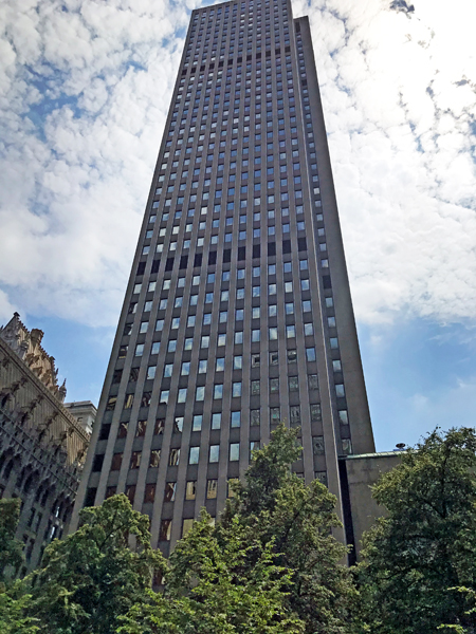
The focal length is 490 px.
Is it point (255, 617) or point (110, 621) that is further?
point (110, 621)

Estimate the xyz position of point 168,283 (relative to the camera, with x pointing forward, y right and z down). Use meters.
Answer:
(69.75, -9.93, -4.78)

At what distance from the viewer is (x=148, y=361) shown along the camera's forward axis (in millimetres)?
61531

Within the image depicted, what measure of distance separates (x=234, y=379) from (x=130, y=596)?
32.3 metres

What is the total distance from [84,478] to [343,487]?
91.1ft

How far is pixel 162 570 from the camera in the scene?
92.0ft

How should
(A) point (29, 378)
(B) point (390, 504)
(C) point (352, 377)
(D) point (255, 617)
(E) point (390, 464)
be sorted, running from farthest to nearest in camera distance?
(A) point (29, 378)
(C) point (352, 377)
(E) point (390, 464)
(B) point (390, 504)
(D) point (255, 617)

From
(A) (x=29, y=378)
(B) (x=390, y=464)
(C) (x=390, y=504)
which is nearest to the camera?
(C) (x=390, y=504)

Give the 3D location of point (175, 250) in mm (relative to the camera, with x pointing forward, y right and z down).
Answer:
(73438, -9498, -9977)

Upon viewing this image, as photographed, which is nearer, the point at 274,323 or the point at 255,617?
the point at 255,617

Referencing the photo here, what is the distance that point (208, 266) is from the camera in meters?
69.6

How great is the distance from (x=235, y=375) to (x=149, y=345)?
13.1m

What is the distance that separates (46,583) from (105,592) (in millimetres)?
3459

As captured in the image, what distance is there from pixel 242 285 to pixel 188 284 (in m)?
7.96

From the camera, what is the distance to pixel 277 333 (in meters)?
60.0

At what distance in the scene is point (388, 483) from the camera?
23875 mm

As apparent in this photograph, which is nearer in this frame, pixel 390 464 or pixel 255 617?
pixel 255 617

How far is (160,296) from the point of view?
6862 cm

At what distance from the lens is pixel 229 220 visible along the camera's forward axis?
74.2 meters

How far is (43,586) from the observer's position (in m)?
25.9

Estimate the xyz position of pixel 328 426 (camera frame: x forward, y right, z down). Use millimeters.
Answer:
(51125, 9501, 11502)

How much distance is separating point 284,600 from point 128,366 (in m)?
43.7

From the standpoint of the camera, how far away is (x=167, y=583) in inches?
1059
